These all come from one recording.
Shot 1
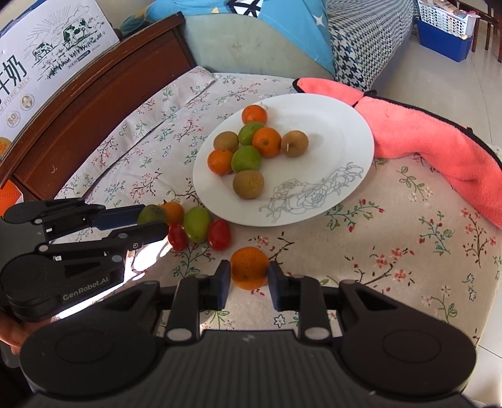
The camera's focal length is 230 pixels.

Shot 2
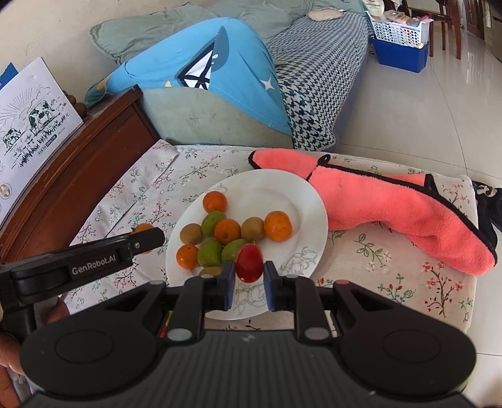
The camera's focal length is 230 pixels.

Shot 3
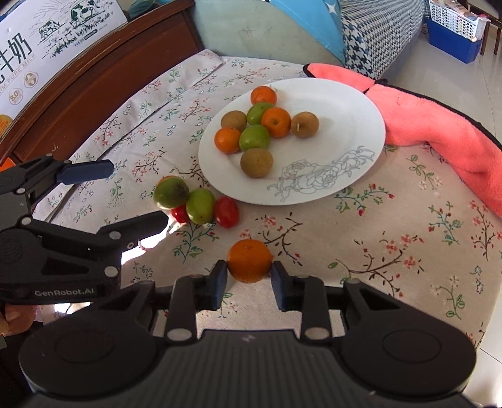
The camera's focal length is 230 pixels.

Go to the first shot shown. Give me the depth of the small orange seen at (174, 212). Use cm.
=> 23.2
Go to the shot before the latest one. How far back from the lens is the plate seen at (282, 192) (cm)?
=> 29.3
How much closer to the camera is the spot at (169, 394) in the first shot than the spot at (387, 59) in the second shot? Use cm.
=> 108.8
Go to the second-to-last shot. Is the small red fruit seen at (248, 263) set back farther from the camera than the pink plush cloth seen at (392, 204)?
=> No
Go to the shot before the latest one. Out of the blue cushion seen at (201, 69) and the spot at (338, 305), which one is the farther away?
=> blue cushion seen at (201, 69)
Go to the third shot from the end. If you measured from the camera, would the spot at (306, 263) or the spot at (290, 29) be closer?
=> spot at (306, 263)
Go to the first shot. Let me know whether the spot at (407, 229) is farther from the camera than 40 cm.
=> No
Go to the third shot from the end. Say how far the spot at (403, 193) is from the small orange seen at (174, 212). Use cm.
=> 23.1
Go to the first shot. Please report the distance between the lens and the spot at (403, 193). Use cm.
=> 18.9
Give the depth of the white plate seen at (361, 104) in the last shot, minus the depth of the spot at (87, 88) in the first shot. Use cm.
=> -8.4
